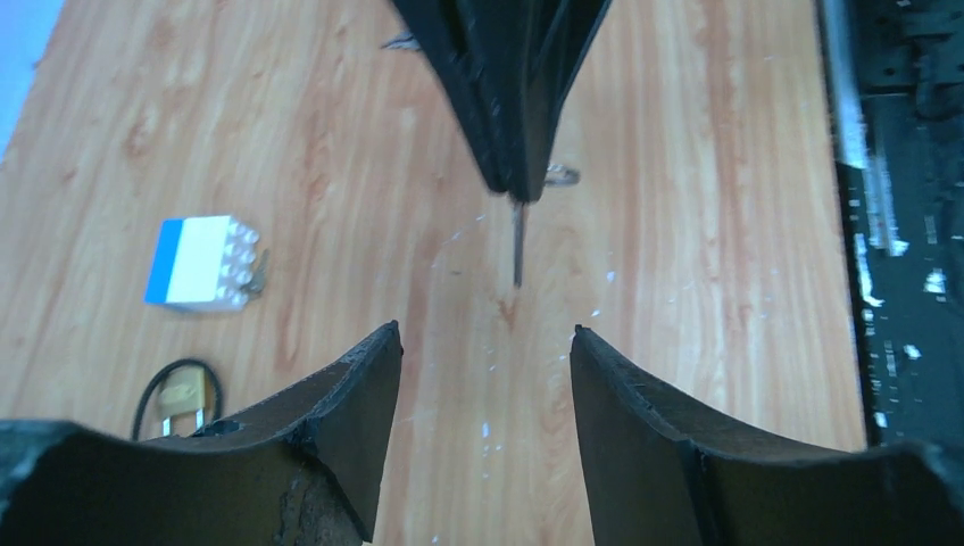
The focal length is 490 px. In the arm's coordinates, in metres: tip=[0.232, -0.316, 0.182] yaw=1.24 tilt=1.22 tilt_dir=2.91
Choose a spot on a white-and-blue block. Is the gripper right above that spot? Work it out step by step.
White-and-blue block: pixel (206, 255)
Where the gripper would land: (554, 389)
Error right in the image ≈ -0.239 m
Error up in the image ≈ 0.091 m
Image right, in the arm's axes = (cos(yaw), sin(yaw)) = (cos(1.24), sin(1.24)) = (0.325, 0.946)
Image up, in the arm's axes = (-sin(yaw), cos(yaw)) = (-0.946, 0.325)
Move = error right × image right + error up × image up = -0.239 × (0.325, 0.946) + 0.091 × (-0.946, 0.325) = (-0.164, -0.197) m
Goal = tip + move = (0.232, -0.316) + (-0.164, -0.197) = (0.068, -0.513) m
Length of the move = √((-0.164)² + (-0.197)²) = 0.256 m
Lined up (within 0.02 m)? 0.256 ≥ 0.02, so no
